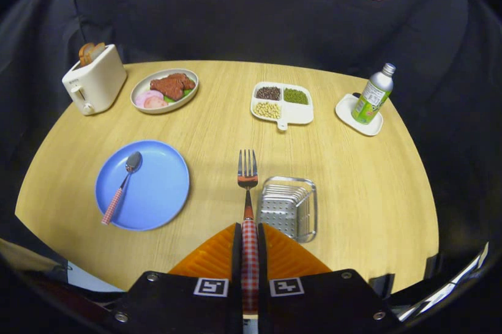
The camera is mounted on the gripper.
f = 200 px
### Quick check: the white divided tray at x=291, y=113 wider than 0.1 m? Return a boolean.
true

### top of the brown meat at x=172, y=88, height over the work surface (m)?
roughly 0.04 m

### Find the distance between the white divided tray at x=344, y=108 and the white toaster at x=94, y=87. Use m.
roughly 0.68 m

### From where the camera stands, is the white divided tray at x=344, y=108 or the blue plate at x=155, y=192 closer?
the blue plate

